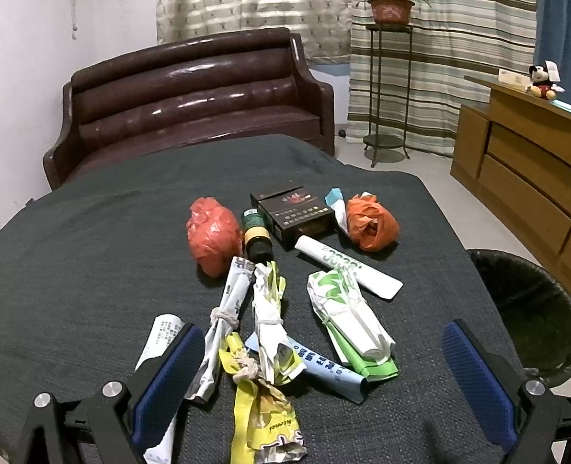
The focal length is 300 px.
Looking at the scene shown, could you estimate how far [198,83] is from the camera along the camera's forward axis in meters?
1.77

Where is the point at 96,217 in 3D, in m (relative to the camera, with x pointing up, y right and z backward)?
(0.022, -0.249, -0.329)

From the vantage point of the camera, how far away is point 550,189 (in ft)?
2.49

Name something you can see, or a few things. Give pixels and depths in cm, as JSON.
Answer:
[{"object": "table", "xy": [78, 258], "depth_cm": 25.9}, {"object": "yellow wrapper", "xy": [260, 421], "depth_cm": 11.7}]

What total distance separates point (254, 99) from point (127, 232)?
1773 millimetres

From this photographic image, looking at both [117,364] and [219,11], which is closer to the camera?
[117,364]

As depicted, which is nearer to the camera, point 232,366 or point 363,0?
point 232,366

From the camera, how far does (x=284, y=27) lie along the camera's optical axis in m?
1.75

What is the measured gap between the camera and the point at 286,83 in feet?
6.08

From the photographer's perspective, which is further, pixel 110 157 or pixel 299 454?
pixel 110 157

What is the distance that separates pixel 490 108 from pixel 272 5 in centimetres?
162.0

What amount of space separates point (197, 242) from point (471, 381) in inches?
7.29

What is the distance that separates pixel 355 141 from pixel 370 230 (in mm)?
2059

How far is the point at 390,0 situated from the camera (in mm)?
1155

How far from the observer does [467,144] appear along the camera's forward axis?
1317 mm

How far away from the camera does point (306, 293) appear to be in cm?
19.5

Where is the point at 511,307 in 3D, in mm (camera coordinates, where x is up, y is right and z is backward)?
(-110, 332, -332)

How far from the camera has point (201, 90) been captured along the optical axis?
1808 millimetres
